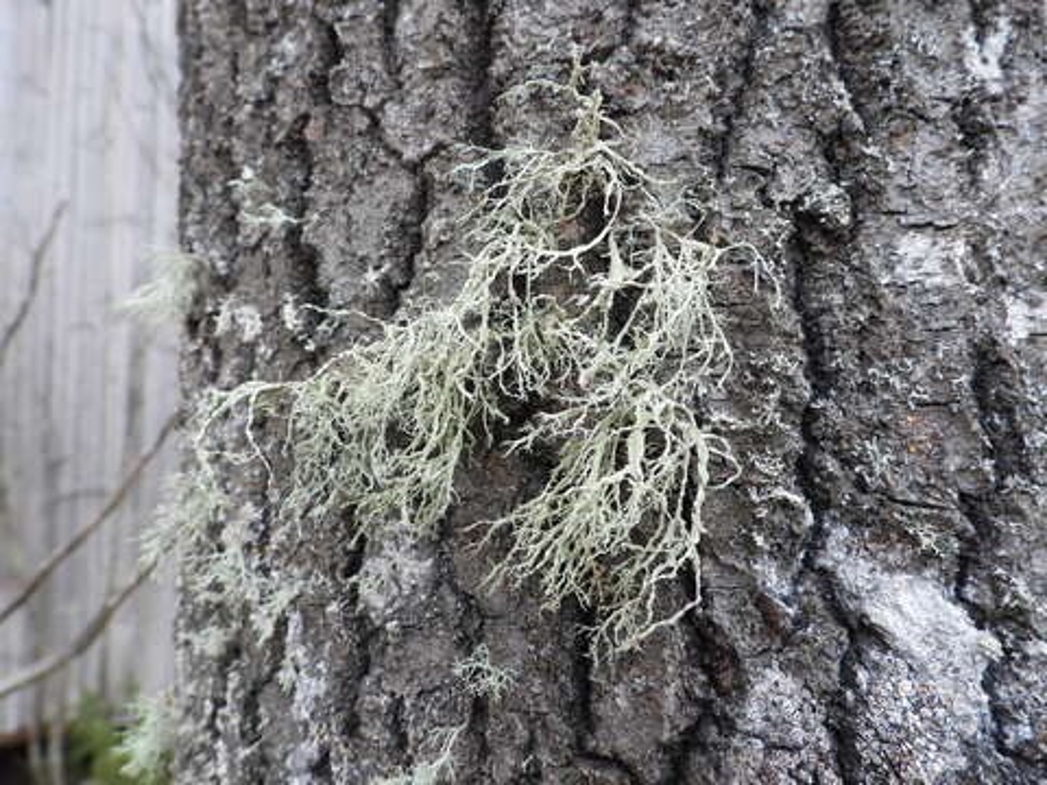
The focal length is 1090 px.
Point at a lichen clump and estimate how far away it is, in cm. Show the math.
Position in the image: (542, 347)
Edge pixels: (419, 535), (681, 195)
Apparent span = sqrt((681 - 419)**2 + (535 - 195)**2) = 429 px
Real span ~ 7.0 cm
Distance = focal length * real span / apparent span = 1090 * 7.0 / 429 = 17.8 cm
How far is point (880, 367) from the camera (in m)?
0.174
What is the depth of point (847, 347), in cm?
17.5
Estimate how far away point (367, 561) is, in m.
0.186
